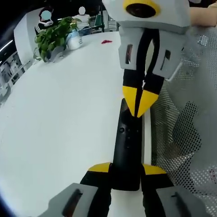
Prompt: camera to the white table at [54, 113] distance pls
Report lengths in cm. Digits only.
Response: 20.5

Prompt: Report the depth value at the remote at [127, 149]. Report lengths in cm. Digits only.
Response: 12.1

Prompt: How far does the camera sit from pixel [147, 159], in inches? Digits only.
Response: 4.6

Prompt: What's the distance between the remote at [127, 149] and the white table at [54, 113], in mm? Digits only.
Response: 183

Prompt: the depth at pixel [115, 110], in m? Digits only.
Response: 0.182

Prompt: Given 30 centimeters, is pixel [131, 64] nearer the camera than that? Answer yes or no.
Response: Yes

